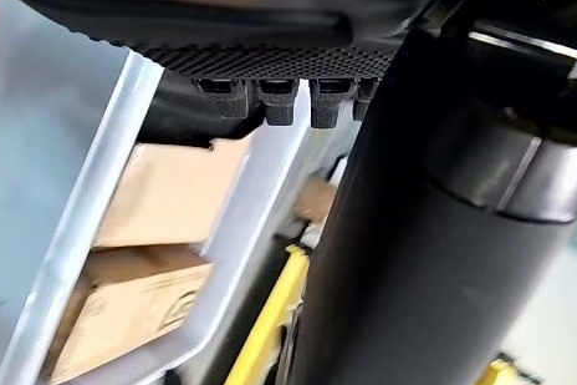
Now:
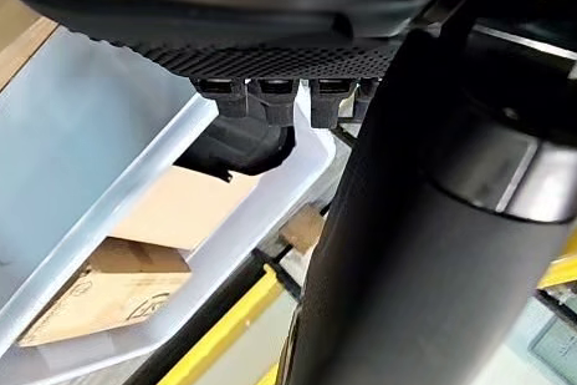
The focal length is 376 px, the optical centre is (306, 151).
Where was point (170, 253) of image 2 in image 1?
[181, 249]
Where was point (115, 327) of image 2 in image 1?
[150, 339]
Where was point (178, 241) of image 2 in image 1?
[184, 235]
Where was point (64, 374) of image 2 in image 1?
out of view
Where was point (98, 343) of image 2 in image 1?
[137, 360]
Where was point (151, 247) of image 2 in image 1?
[156, 247]
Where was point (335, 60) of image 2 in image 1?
on the gripper
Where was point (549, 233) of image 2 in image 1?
on the gripper
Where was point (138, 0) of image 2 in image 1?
on the gripper
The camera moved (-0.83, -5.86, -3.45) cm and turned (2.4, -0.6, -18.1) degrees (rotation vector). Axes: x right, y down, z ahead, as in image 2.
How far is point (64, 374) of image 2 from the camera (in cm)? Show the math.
Same point in image 1: out of view, so can't triangulate
Depth ≈ 51.9 cm
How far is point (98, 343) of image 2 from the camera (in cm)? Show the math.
Same point in image 1: (137, 360)
Lens distortion: small
Without the rotation = (137, 360) rotated by (-2.4, 0.6, 18.1) degrees = (78, 316)
Parallax in y = 316 - 343 = -27 px
Pixels from centre = 316 - 151 = 165 px
Depth = (focal length · move down - pixels from centre · move ahead) / parallax = (376 · (-5.86) - 165 · (-3.45)) / (-27) = (-2203.36 - (-569.25)) / (-27) = -1634.11 / (-27) = 60.5 cm
